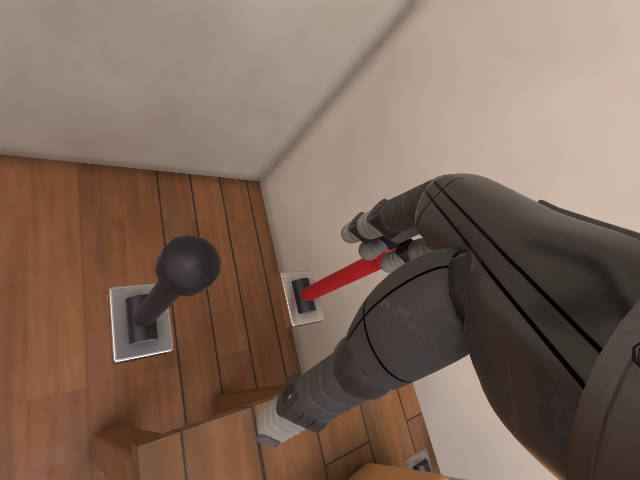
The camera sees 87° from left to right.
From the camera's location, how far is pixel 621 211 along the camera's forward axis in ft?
1.352

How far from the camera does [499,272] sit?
62 mm

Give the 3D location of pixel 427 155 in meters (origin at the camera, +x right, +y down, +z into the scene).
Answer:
(0.199, -0.156, 0.625)

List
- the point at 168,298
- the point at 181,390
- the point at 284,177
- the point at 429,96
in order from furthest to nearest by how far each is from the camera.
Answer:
the point at 284,177 → the point at 181,390 → the point at 429,96 → the point at 168,298

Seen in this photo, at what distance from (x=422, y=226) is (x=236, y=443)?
0.267 meters

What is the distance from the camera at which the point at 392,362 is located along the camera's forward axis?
81mm

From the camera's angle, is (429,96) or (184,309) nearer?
(429,96)

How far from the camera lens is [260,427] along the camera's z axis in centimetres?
11.6

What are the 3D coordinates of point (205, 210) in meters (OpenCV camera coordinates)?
(-0.333, -0.086, 0.984)

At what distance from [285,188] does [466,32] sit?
1.967 ft

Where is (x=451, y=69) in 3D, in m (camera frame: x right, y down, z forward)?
(0.228, -0.295, 0.585)

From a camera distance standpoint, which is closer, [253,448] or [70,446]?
[253,448]

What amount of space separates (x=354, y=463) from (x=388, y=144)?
565mm

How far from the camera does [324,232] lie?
868 millimetres

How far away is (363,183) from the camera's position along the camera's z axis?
75.6 cm

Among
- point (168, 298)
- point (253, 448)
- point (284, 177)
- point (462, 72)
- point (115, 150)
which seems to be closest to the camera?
point (168, 298)

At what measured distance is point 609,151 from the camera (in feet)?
1.379

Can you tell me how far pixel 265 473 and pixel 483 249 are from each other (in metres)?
0.298

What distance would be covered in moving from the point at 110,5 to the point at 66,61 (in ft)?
0.473

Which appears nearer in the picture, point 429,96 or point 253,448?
point 253,448

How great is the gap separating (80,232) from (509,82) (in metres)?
0.908

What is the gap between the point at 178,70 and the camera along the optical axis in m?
0.660

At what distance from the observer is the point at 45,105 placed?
66.0 cm
